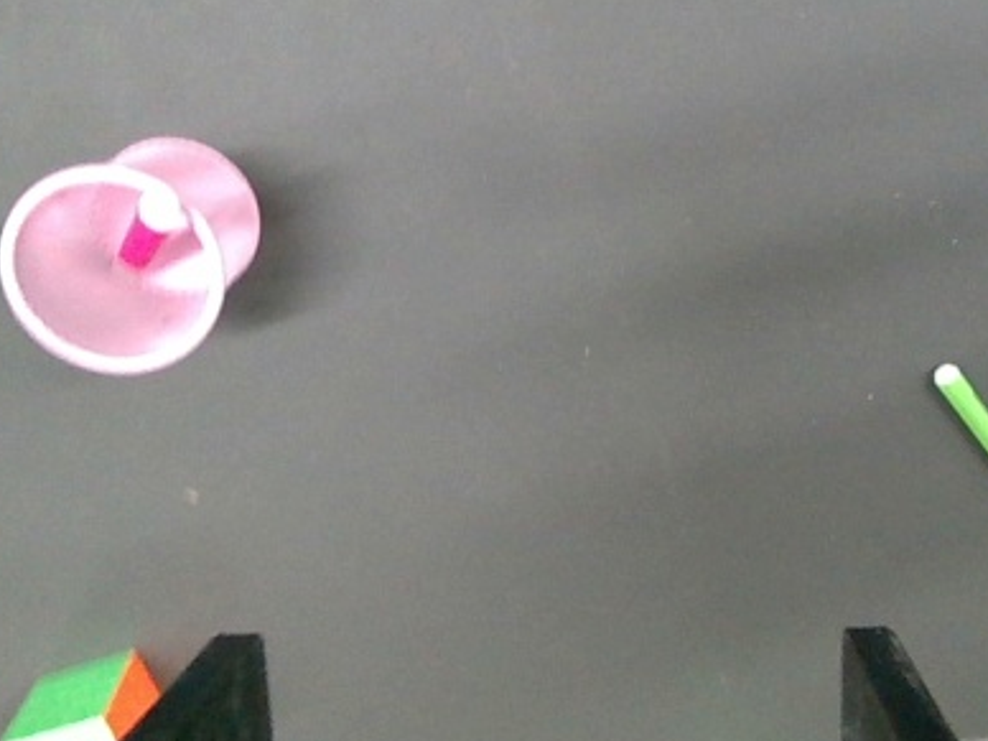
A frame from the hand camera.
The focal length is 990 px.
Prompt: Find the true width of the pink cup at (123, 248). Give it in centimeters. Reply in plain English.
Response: About 11.8 centimeters across.

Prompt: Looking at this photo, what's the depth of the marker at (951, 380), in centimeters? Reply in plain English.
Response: I'd estimate 58.3 centimeters.

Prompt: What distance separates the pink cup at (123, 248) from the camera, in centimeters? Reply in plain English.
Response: Close to 48.1 centimeters.

